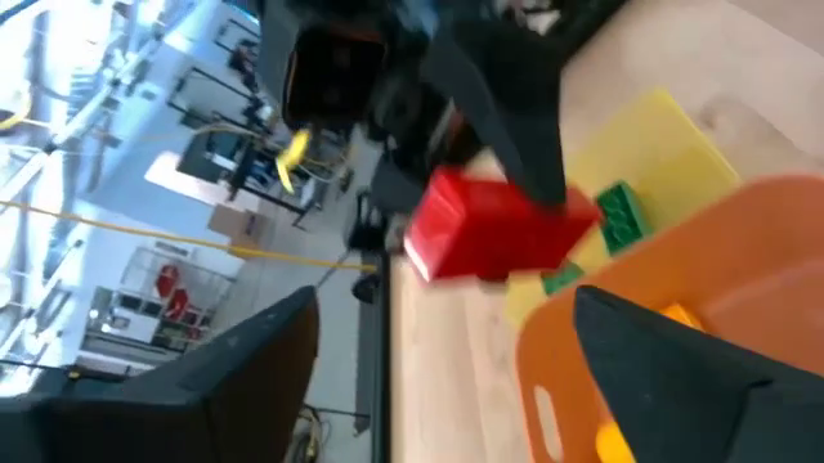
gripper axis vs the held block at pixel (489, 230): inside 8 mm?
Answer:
no
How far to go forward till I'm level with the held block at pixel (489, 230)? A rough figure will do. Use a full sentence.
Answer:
Along the tool axis, the held block at pixel (489, 230) sits beyond the tool tip by 2 cm.
